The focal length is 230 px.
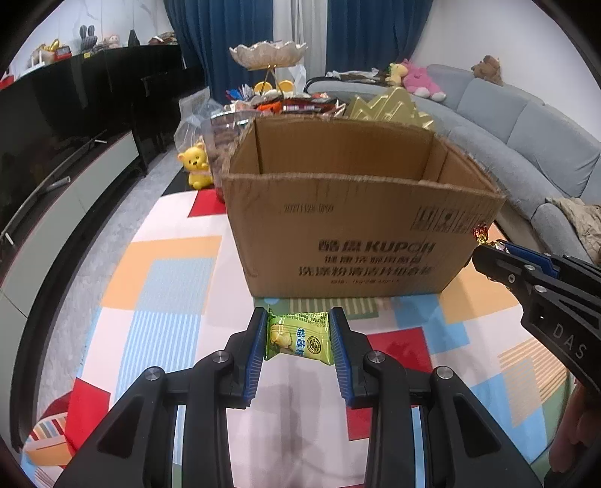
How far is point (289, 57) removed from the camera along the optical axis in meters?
0.393

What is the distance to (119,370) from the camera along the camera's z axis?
7.07 inches

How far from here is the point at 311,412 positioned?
170 millimetres

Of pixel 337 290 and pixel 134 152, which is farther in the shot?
pixel 134 152

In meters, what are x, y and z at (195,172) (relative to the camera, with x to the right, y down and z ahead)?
(-0.198, -0.161, 0.396)

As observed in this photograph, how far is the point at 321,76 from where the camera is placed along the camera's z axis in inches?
77.05

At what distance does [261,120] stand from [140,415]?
0.276m

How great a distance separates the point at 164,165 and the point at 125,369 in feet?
5.819

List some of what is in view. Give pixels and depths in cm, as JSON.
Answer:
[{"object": "green sweet packet", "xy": [298, 338], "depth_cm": 11.0}]

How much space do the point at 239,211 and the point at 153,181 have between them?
158.8 centimetres

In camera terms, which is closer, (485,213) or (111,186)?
(485,213)

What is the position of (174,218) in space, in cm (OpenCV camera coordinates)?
(-21.4, -6.4, 35.6)

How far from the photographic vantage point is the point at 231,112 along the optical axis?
0.328 m

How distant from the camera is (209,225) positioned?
0.338 m

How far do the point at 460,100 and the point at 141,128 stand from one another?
8.857 ft

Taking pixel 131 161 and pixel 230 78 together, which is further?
pixel 230 78

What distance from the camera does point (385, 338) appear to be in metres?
0.216

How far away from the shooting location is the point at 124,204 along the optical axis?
115.9 centimetres
